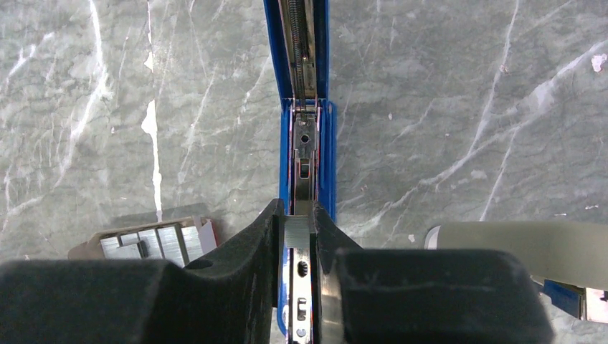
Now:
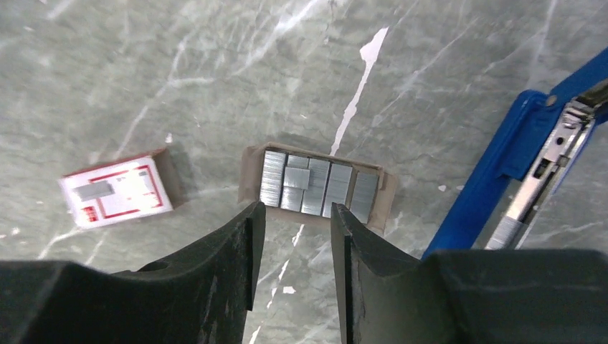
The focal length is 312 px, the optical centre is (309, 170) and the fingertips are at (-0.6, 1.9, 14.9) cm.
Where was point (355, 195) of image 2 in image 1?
[189, 249]
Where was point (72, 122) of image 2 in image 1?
out of view
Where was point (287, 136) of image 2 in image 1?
[118, 219]
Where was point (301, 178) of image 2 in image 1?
[132, 253]
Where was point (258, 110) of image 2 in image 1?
[86, 207]
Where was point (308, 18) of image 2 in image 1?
[92, 119]
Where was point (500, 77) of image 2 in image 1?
[260, 100]
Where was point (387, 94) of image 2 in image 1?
[178, 152]
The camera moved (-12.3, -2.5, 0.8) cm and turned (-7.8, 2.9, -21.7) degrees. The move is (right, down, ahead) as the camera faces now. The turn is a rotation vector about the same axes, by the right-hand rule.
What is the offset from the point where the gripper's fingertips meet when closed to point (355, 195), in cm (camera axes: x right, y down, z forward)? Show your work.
In image 1: (189, 249)
Lens distortion: small
Corrected for the turn = (189, 249) rotated by (7.8, -2.9, 21.7) degrees = (160, 154)
Disparity in x = 160 - 355 = -195 px
Pixels from centre = 160 - 309 = -149 px
Depth = (focal length * move right - pixels from centre * move ahead) / disparity = (312 * (-12.3) - (-149) * 0.8) / (-195) = (-3837.6 - (-119.2)) / (-195) = -3718.4 / (-195) = 19.1 cm
Right of the camera = (x - centre x) * depth / focal length = (355 - 309) * 19.1 / 312 = 2.8 cm
Down from the camera = (y - centre y) * depth / focal length = (195 - 170) * 19.1 / 312 = 1.5 cm
Offset = (right, down, depth) - fingertips = (2.8, 1.5, 19.1) - (-0.6, 1.9, 14.9) = (3.4, -0.4, 4.2) cm
Would the fingertips close on that exact spot? no
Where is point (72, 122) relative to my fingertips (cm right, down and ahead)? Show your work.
In image 1: out of view, so can't triangulate
Depth: about 20.4 cm
Right of the camera: about -15.7 cm
Down from the camera: about -3.2 cm
Offset = (right, down, depth) - fingertips = (-15.7, -3.2, 20.4) - (-0.6, 1.9, 14.9) = (-15.1, -5.1, 5.5) cm
Would the fingertips close on that exact spot? no
